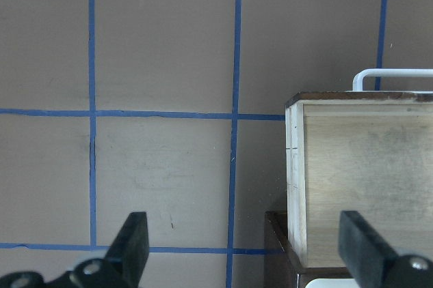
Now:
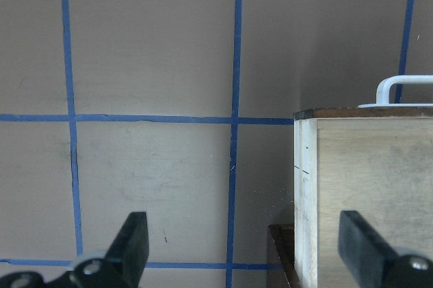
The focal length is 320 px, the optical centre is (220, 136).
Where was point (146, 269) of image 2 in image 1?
[153, 253]
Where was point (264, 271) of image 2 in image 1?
[262, 256]
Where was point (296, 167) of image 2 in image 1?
[287, 149]
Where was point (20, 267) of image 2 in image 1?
[38, 251]
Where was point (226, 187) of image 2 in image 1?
[227, 176]
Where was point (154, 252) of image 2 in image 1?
[161, 237]
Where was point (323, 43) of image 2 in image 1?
[310, 50]
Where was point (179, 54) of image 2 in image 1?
[187, 59]
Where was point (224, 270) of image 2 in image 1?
[225, 255]
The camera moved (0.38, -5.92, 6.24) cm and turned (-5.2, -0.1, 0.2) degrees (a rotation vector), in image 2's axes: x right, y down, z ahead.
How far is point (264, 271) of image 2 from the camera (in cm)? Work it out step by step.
Match in image 1: (262, 256)
Lens distortion: small
With the camera's turn undone = (262, 256) rotated by (5.2, 0.1, -0.2) degrees = (262, 224)
Parallax in y = 224 - 271 = -47 px
Pixels from centre = 224 - 136 = 88 px
Depth = (focal length * move down - pixels from centre * move ahead) / parallax = (320 * (-5.92) - 88 * 6.24) / (-47) = (-1894.4 - 549.12) / (-47) = -2443.52 / (-47) = 52.0 cm
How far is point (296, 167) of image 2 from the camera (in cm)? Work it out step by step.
Match in image 1: (287, 149)
Lens distortion: small
With the camera's turn undone = (287, 149) rotated by (5.2, 0.1, -0.2) degrees = (288, 120)
Parallax in y = 120 - 167 = -47 px
Pixels from centre = 120 - 136 = -16 px
Depth = (focal length * move down - pixels from centre * move ahead) / parallax = (320 * (-5.92) - (-16) * 6.24) / (-47) = (-1894.4 - (-99.84)) / (-47) = -1794.56 / (-47) = 38.2 cm
